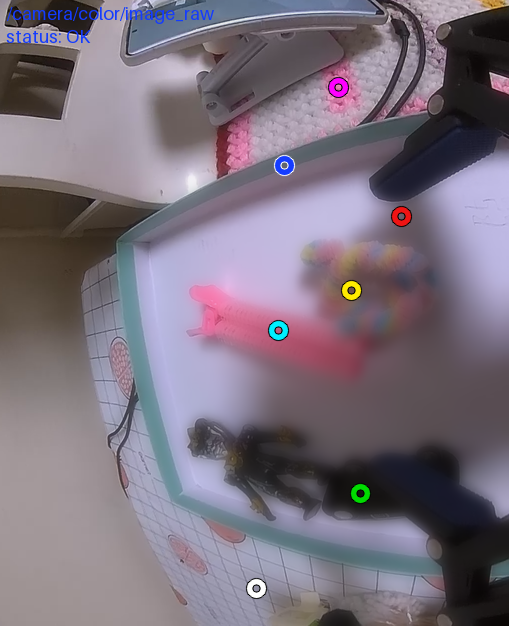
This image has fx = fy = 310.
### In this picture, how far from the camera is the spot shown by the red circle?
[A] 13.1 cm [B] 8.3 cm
A

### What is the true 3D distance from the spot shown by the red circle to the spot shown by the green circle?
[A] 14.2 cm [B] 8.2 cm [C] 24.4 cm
A

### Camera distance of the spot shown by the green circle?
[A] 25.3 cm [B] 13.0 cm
B

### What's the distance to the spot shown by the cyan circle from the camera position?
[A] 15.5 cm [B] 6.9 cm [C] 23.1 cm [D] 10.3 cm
A

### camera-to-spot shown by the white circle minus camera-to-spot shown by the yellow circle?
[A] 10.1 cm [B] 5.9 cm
A

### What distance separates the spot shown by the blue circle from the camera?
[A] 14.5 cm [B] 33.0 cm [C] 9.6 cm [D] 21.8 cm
A

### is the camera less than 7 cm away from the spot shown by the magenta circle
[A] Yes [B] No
B

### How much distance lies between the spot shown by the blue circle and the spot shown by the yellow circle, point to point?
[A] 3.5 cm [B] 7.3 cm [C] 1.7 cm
B

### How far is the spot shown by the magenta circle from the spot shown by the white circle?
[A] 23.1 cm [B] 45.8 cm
B

